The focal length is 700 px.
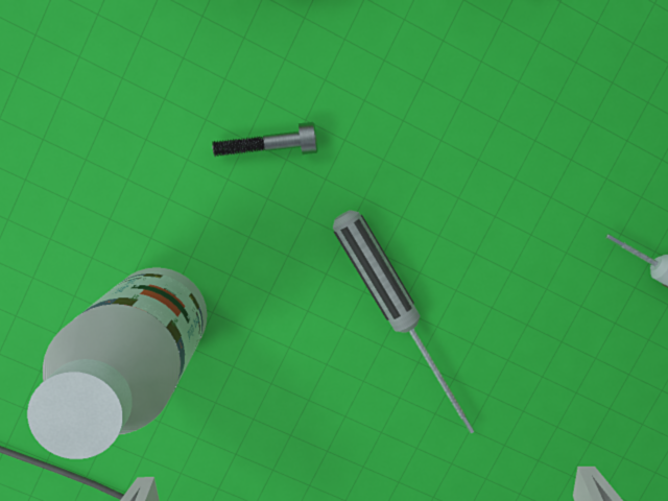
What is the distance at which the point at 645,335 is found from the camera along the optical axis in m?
0.369

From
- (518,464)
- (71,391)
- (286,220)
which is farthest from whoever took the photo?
(518,464)

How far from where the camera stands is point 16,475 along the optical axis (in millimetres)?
368

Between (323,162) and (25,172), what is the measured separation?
144 millimetres

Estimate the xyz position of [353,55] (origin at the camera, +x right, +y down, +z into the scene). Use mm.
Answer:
(10, -95, 339)

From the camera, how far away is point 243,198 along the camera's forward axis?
0.349 m

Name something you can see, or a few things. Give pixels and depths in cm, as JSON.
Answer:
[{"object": "bottle", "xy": [117, 363], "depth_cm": 24.7}, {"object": "screwdriver", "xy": [385, 286], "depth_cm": 34.3}, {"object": "bolt", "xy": [270, 142], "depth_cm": 33.3}]

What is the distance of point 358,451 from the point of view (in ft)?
1.226

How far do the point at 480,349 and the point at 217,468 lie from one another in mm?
153

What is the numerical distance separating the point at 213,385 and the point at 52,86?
16.7cm

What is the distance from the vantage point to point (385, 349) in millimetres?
365

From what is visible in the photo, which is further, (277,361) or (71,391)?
(277,361)

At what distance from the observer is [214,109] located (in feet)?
1.119

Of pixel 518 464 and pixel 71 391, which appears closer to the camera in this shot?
pixel 71 391

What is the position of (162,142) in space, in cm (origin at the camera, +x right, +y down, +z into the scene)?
(-8.4, -5.3, 34.3)

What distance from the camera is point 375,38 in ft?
1.110

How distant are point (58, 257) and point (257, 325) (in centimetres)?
10.3

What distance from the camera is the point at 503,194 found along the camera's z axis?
35.3 cm
